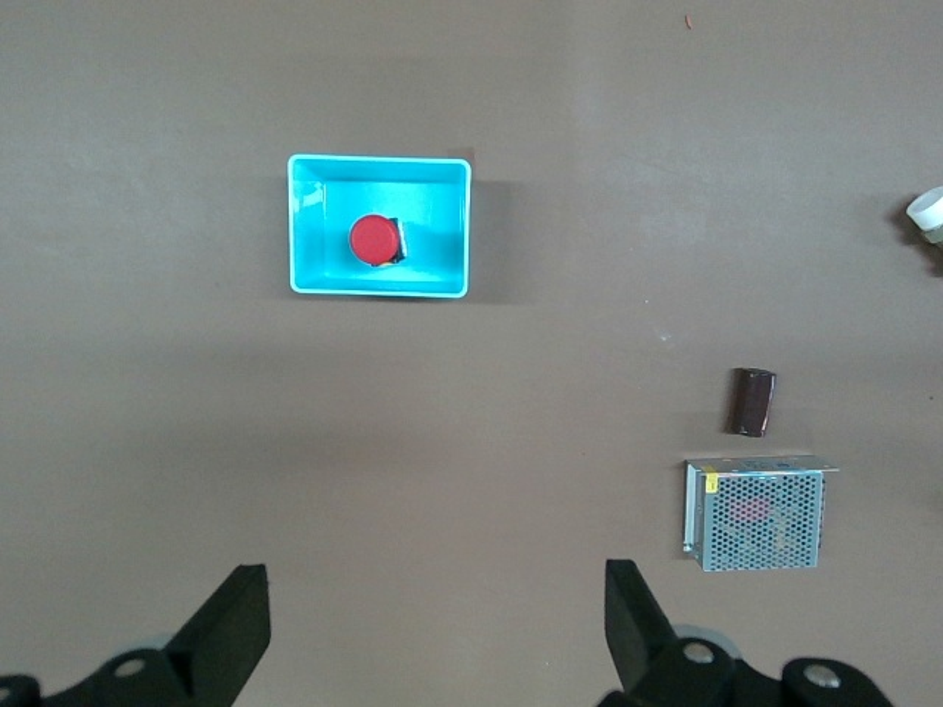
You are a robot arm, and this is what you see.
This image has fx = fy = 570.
What's the planar correction from the current tool axis to the red button near (x=374, y=234)? I need it in millimeters. Reply in plain English.
Approximately 69 mm left and 134 mm up.
Would the hand remain short of the red button near (x=374, y=234) following a 100 mm forward move along its axis?
yes
